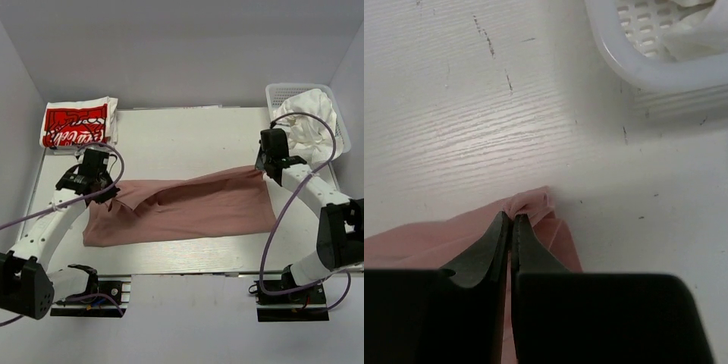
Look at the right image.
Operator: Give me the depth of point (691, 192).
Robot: ~251 mm
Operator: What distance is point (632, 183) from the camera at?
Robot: ~248 mm
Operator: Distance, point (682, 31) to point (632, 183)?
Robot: ~113 mm
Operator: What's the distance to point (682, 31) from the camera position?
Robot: ~201 mm
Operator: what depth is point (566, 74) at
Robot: ~244 mm
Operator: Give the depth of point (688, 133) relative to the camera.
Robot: ~249 mm
